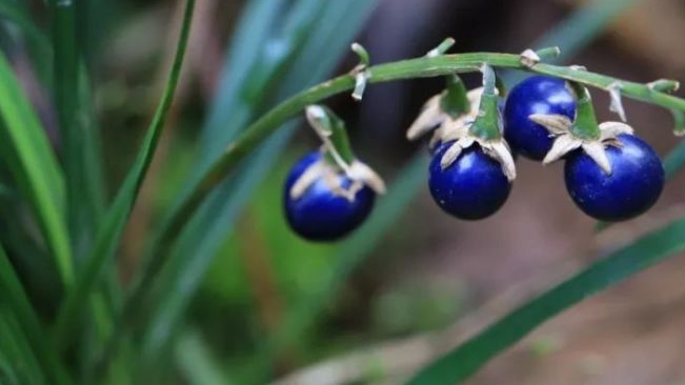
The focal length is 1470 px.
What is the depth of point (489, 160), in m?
0.106
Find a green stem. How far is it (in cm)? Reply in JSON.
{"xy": [377, 78], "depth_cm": 10.5}
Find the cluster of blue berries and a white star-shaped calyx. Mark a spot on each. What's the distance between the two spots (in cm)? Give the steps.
Cluster of blue berries: pixel (483, 157), depth ≈ 10.6 cm
White star-shaped calyx: pixel (577, 142), depth ≈ 10.6 cm
Offset across the image ≈ 0.7 cm
Depth offset = 10.6 − 10.6 = 0.0 cm
Straight-line distance = √(offset across the image² + depth offset²) = √(0.7² + 0.0²) = 0.7 cm
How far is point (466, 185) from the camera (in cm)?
10.6
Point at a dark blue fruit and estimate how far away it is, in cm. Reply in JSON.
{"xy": [619, 183], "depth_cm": 10.5}
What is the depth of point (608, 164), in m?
0.105
